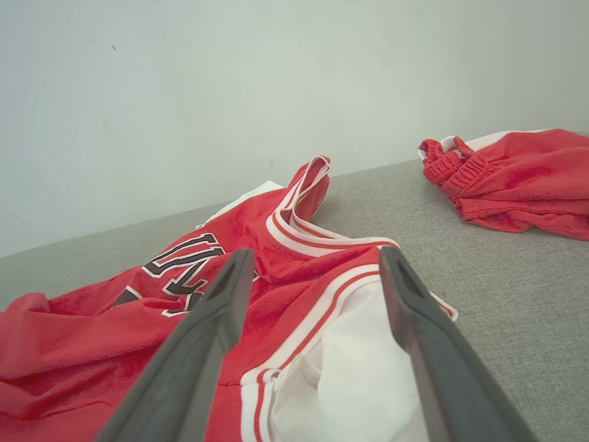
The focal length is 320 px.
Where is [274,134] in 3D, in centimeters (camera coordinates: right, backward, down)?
(-3.5, -58.5, -15.5)

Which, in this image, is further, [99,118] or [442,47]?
[99,118]

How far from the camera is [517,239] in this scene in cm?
21.8

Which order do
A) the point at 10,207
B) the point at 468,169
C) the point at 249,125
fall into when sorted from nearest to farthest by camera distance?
the point at 468,169
the point at 249,125
the point at 10,207

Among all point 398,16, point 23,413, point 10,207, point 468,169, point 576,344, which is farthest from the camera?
point 10,207

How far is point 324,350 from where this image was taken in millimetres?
153

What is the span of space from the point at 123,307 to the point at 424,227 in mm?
236

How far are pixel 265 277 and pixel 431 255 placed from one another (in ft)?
0.417

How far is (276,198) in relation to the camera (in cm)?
29.3

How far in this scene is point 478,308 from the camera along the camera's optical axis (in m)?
0.179

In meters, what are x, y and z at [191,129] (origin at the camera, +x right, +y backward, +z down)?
(-0.183, -0.595, -0.163)

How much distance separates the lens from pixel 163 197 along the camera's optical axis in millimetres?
659

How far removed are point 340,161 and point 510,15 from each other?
34.5cm

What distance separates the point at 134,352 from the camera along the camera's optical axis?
19.6 cm

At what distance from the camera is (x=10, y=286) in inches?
16.05

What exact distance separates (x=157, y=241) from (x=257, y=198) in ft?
0.551

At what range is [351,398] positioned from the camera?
128 millimetres

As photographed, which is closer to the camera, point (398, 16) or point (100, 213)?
point (398, 16)

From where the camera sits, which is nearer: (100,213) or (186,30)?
(186,30)

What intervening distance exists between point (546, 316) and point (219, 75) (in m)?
0.558

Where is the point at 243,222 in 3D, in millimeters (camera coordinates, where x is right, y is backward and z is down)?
(-44, -283, 2)

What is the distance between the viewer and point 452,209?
274 millimetres

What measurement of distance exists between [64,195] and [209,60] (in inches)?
16.13
